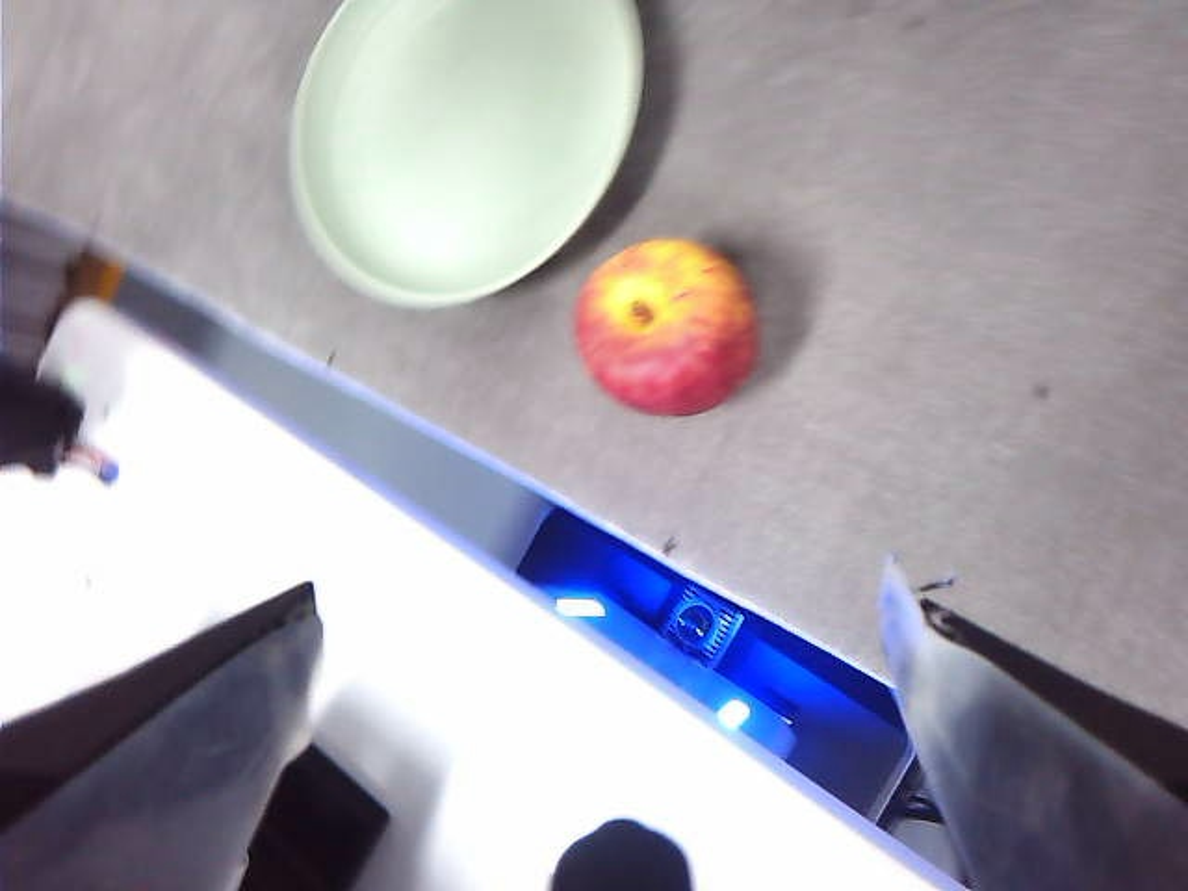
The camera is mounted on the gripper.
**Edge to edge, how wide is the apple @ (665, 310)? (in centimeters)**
7.2 cm, roughly.

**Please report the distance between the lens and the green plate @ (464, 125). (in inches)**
Close to 17.5 in.

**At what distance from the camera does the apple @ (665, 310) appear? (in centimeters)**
31.9 cm, roughly.

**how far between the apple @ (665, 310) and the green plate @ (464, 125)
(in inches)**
Best guess: 7.8 in.

